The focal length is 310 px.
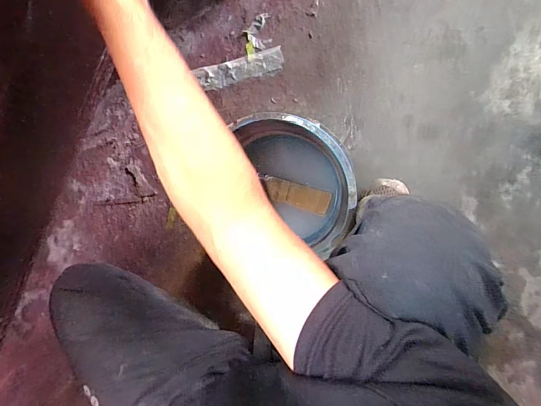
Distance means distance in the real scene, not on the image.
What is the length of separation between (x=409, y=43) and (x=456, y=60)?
10.7 centimetres

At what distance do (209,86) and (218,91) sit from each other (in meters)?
0.028

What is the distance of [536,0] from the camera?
0.642 m

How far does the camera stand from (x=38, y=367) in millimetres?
1011

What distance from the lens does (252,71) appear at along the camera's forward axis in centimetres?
74.2

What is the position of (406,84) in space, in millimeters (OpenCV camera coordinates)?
(300, -264, 677)

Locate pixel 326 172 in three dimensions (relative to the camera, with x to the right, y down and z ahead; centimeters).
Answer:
(11.4, -6.3, 62.9)

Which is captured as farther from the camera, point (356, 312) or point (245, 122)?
point (245, 122)

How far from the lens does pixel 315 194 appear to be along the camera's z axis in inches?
25.25

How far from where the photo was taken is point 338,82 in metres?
0.701

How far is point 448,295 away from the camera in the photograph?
23.0 centimetres

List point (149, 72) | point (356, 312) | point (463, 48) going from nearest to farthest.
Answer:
point (356, 312) < point (149, 72) < point (463, 48)

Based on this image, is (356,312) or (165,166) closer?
(356,312)

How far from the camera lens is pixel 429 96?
0.670m

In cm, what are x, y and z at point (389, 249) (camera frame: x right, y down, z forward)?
(9.1, 3.5, 23.9)

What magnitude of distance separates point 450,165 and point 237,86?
525 millimetres

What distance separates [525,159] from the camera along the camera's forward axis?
0.662m

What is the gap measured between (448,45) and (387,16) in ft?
0.482

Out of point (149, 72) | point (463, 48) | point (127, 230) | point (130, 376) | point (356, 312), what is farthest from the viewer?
point (127, 230)

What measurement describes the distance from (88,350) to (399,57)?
0.824 meters

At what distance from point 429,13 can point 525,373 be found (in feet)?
2.670

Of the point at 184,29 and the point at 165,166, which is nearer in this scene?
the point at 165,166

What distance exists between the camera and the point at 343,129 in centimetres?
70.8
